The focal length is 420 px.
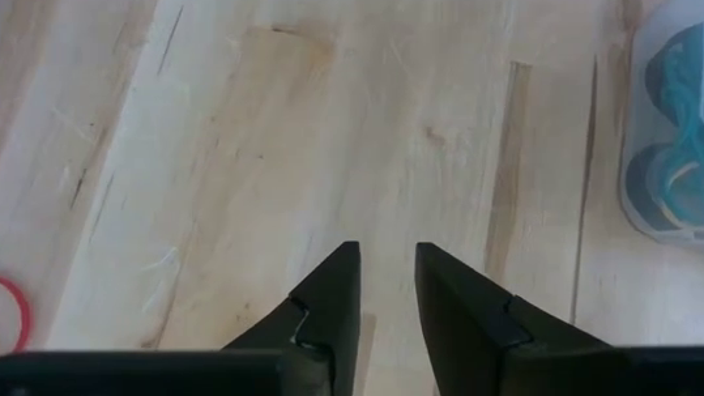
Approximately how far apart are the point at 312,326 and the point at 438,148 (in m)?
0.153

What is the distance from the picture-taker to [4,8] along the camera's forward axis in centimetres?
20.0

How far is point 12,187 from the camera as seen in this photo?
7.35 inches

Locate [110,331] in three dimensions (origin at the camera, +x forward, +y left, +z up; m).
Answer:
(0.179, 0.102, -0.056)

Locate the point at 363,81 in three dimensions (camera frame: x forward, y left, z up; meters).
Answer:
(0.206, -0.006, 0.056)

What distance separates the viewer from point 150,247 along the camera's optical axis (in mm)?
186

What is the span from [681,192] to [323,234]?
152 mm

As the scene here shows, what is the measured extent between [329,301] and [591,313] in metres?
0.170

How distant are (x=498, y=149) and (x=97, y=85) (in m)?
0.191

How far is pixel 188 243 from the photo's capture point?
0.187m

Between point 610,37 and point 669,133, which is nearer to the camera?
point 669,133

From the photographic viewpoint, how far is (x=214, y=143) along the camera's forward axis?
19.6 centimetres

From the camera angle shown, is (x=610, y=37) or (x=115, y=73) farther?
(x=610, y=37)

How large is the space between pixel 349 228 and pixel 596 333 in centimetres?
12.3

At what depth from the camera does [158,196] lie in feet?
0.624

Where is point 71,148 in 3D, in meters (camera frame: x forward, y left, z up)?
(0.191, 0.126, 0.022)

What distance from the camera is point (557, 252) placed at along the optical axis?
19.7 centimetres

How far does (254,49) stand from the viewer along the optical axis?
205mm

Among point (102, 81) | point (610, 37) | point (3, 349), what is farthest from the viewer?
point (610, 37)

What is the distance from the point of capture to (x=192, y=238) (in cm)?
18.8

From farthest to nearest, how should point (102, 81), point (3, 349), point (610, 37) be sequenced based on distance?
point (610, 37) → point (102, 81) → point (3, 349)

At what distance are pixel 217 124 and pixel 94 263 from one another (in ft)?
0.262
